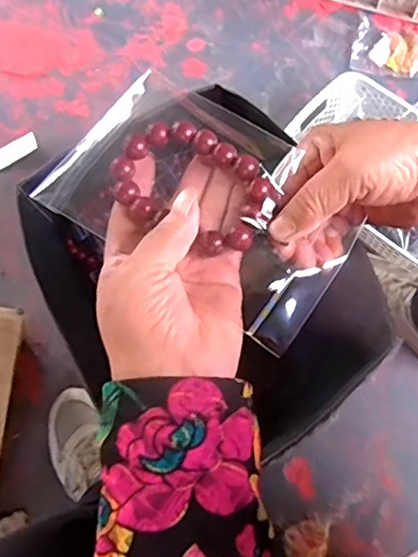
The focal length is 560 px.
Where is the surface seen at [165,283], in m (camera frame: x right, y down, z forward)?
(-0.021, 0.002, 0.282)

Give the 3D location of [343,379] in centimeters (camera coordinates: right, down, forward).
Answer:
(18.6, 13.7, 78.1)

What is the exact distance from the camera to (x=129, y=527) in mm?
260

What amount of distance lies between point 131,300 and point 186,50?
2.588 feet

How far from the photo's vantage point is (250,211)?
0.311m

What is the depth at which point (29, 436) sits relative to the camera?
79.2 centimetres

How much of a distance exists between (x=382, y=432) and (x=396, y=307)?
173 millimetres

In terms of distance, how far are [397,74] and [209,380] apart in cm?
82.0

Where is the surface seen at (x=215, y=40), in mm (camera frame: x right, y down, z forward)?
(11, -419, 957)

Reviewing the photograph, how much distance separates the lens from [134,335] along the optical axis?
27.4cm

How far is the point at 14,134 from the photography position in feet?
3.030

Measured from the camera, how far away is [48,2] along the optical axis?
99.6cm

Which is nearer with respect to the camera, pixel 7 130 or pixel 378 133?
pixel 378 133

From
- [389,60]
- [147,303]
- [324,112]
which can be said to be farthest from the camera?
[389,60]

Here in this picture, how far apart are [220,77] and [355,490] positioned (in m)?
0.658

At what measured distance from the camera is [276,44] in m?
0.940

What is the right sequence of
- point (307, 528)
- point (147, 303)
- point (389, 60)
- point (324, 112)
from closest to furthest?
point (147, 303) < point (307, 528) < point (324, 112) < point (389, 60)

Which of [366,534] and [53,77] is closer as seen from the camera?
[366,534]

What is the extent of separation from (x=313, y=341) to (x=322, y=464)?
0.519 feet

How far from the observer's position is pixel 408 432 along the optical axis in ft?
2.502

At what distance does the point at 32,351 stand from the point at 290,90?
0.567m

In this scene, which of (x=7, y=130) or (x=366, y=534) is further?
(x=7, y=130)

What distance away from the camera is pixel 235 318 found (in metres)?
0.305
